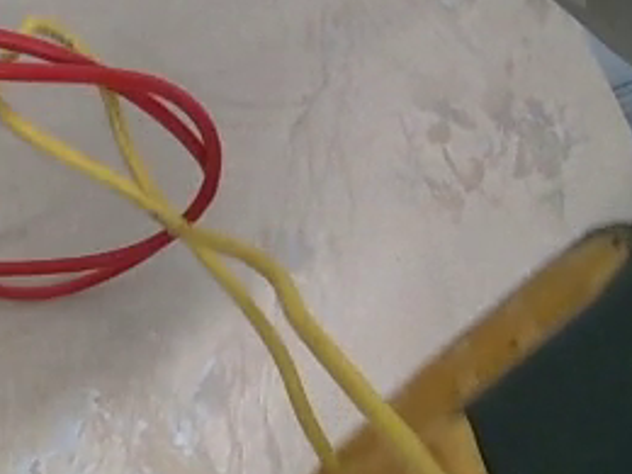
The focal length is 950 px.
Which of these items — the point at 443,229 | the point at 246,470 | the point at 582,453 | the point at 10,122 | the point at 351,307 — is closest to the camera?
the point at 582,453

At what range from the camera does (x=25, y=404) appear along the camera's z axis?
0.667ft

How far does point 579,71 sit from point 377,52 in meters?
0.194

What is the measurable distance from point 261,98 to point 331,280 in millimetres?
61

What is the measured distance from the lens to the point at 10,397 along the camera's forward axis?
201 millimetres

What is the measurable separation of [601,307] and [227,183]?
0.164 metres

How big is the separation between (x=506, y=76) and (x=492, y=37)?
0.019m

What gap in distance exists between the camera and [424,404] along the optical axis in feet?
0.491

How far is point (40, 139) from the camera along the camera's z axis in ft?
0.726

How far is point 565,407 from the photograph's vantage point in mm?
125

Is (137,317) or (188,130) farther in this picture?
(188,130)

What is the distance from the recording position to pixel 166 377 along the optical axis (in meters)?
0.238

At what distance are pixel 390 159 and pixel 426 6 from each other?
92 mm

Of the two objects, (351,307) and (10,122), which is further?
(351,307)

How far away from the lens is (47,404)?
0.682 ft

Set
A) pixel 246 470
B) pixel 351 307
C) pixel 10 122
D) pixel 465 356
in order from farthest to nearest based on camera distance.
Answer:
pixel 351 307
pixel 246 470
pixel 10 122
pixel 465 356

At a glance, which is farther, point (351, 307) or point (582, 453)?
point (351, 307)

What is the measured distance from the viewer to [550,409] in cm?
12.6

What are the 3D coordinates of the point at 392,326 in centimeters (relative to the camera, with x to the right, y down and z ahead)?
(2.4, 2.9, 32.0)

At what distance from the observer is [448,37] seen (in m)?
0.413

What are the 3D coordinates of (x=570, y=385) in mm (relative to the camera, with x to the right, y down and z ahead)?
(31, 18, 125)

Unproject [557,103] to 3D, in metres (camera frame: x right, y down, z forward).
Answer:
(0.117, -0.066, 0.484)
